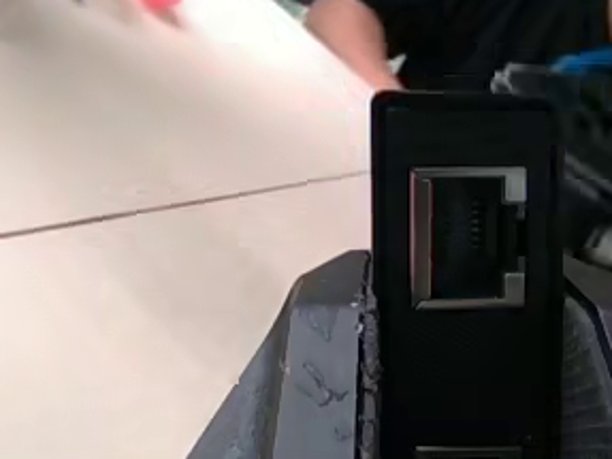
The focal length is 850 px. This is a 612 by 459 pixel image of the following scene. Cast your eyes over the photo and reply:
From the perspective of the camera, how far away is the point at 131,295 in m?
0.28

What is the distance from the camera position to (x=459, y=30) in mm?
930

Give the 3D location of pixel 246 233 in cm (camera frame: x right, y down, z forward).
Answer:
(-2.5, 0.2, 36.4)

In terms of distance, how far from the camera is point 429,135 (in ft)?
0.28

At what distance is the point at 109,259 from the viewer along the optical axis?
0.953 feet

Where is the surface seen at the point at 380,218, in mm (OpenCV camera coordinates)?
(8, -1, 85)

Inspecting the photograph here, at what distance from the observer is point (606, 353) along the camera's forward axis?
0.07 m

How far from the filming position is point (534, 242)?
83mm

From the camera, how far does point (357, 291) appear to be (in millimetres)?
84

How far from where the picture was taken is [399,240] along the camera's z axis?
0.278ft

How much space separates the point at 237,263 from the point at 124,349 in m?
0.09

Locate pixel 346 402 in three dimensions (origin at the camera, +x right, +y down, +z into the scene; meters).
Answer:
(0.003, 0.014, 0.068)

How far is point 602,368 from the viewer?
71 mm
